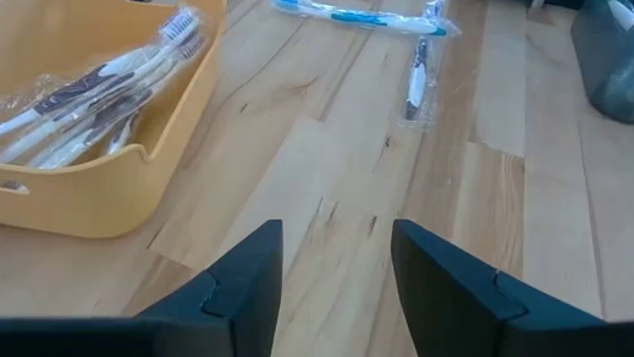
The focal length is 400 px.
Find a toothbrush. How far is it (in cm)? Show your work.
Location: (287, 3)
Endpoints: (271, 0), (446, 31)
Size in the image = sqrt((446 - 271)^2 + (31 - 0)^2) = 178 px
Real size ≈ 19.5 cm
Depth = focal length * real size / size in the image = 400 * 19.5 / 178 = 43.8 cm
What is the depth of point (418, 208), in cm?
26.7
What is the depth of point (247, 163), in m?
0.28
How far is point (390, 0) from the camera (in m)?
0.47
